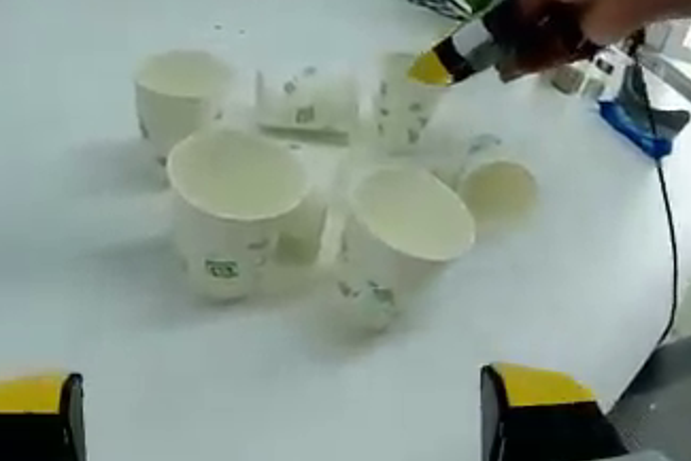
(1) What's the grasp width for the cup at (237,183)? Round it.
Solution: around 6 cm
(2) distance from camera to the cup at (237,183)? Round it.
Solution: around 24 cm
